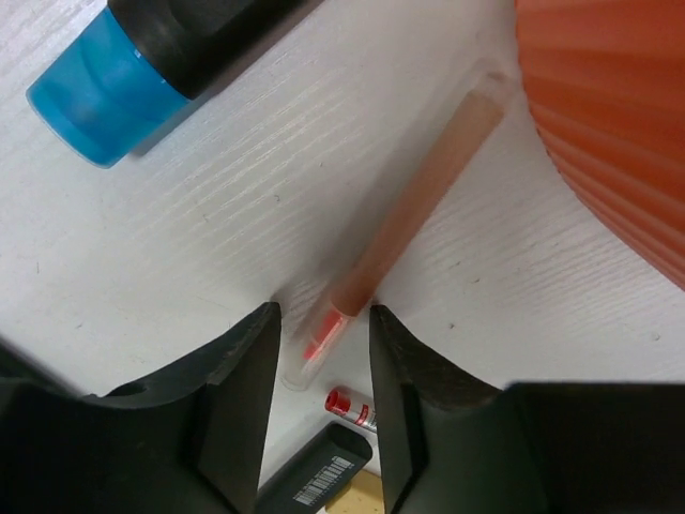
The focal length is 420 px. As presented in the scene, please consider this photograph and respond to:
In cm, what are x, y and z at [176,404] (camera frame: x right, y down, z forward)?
(-2.3, 2.0, 6.0)

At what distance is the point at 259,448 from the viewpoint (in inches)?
4.51

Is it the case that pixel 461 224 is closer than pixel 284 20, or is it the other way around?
pixel 284 20

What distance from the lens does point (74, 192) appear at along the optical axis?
0.128m

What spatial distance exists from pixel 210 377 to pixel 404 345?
46 millimetres

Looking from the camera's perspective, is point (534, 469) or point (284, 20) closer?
point (534, 469)

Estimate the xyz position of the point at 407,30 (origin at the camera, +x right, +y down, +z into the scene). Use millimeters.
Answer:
(18, -59, 106)

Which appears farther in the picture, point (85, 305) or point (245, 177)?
point (85, 305)

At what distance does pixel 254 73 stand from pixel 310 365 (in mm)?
103

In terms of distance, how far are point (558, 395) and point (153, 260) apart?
13.3 centimetres

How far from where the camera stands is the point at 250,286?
0.143 meters

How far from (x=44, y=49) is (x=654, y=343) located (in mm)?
217

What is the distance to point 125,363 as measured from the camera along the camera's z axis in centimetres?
16.1

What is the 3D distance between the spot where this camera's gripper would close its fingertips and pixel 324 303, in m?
0.005

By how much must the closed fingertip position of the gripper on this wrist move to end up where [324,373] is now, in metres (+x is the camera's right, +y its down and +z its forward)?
(0.000, 0.025, 0.013)

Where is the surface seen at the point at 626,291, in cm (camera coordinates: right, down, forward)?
(9.9, 1.0, 14.2)

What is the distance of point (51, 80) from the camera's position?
99mm

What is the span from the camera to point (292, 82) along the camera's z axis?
11.2cm

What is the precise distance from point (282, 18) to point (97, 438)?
0.093 meters

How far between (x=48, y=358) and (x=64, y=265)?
46mm

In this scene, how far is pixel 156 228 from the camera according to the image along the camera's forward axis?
133 millimetres

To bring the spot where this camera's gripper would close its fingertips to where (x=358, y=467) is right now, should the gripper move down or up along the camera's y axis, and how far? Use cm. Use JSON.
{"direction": "down", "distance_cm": 6.8}

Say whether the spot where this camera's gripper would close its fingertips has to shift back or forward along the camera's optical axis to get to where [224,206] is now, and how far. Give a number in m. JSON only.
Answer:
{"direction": "back", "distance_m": 0.020}

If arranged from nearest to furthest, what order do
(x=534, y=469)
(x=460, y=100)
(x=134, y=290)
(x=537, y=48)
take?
(x=534, y=469) → (x=537, y=48) → (x=460, y=100) → (x=134, y=290)

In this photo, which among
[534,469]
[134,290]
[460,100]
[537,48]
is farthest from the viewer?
[134,290]

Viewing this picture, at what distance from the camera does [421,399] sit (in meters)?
0.066

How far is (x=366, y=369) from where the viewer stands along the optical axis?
161 mm
